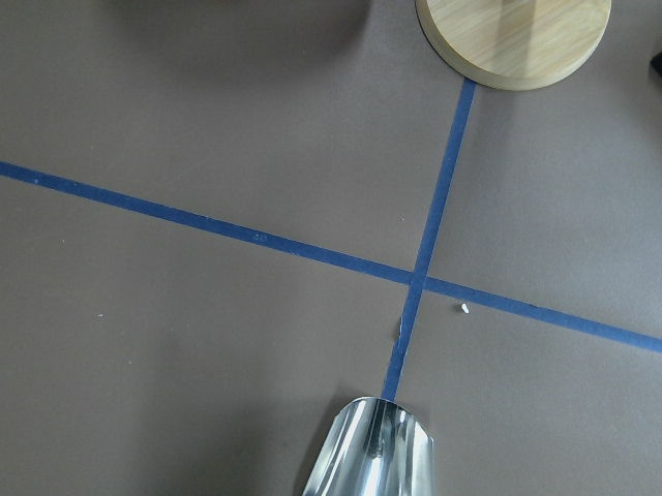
### Depth reading at the point at (230, 463)?
I'd say 0.339m.

### Range to the point at (409, 193)?
The camera is 0.356m from the point at (409, 193).

### Can you tell how far the point at (266, 125) is from the camera?
0.354m, roughly.

### need distance the point at (143, 385) to the point at (458, 184)
0.272m

### Tell me if the point at (421, 311) is nearer to the camera than 0.5m.
Yes.

### How far back from the lens is the point at (458, 184)?
Maybe 0.358m.

### is the point at (474, 317) further away than 0.5m from cam
No.

### Need depth of the point at (143, 385) from the camera.
Estimated at 0.339m.

